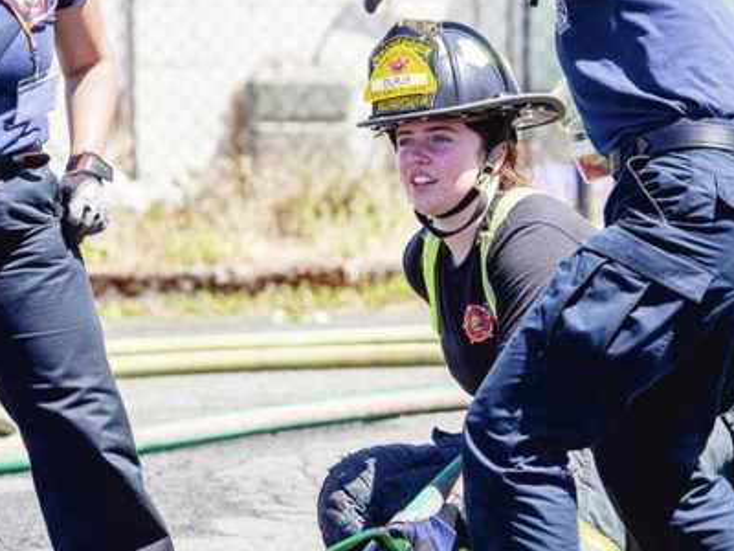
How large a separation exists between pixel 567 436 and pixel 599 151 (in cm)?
83

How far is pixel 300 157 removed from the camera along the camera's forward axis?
24.1 meters

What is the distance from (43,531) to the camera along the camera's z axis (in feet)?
42.5

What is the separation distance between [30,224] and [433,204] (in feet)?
2.67

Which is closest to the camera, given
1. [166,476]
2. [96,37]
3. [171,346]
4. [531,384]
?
[531,384]

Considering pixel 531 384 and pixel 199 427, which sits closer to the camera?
pixel 531 384

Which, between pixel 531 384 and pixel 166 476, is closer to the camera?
pixel 531 384

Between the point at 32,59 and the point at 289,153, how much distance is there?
1511 cm

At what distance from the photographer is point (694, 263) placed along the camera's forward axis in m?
8.06

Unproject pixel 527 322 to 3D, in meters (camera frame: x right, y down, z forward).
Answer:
(0.27, 0.08, 8.12)

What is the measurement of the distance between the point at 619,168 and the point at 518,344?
19.0 inches

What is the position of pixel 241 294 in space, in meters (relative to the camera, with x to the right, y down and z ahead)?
(-0.55, 0.08, 21.11)

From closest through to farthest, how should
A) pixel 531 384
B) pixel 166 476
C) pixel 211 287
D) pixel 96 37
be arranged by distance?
pixel 531 384 → pixel 96 37 → pixel 166 476 → pixel 211 287

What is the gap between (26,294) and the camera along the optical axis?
9.16 meters

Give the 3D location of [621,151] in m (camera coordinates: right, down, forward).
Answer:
(0.44, -0.22, 8.42)

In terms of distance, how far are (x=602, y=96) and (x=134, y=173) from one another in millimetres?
16761

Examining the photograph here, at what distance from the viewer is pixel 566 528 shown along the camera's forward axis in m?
8.14

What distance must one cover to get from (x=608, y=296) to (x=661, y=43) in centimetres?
54

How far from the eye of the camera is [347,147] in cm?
2428

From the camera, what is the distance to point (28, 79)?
30.6 ft

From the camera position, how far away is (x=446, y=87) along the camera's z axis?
29.1 feet

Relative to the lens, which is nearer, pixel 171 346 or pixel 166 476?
pixel 166 476

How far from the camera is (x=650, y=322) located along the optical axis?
799 cm
